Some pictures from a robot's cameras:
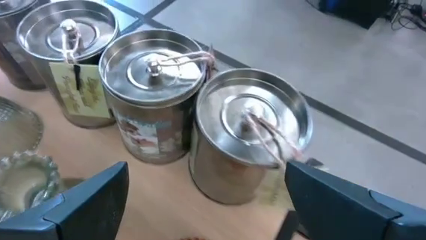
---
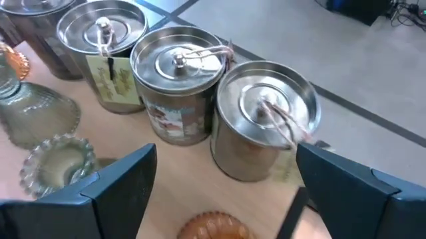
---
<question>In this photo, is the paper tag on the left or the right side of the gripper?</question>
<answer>left</answer>
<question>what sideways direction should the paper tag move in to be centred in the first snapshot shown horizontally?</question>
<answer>right</answer>
